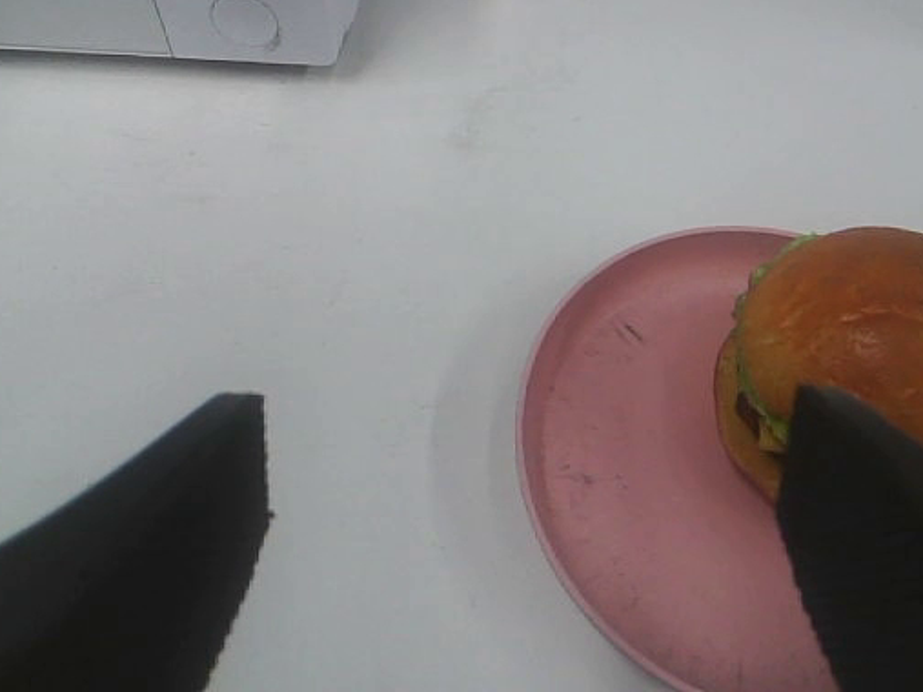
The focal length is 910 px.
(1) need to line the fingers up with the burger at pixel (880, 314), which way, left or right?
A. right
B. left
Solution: A. right
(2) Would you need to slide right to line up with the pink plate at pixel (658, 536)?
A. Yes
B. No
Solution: A. Yes
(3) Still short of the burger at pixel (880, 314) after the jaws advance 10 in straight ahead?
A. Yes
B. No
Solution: B. No
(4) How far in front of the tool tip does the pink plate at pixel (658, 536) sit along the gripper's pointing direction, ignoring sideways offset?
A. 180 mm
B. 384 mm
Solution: A. 180 mm
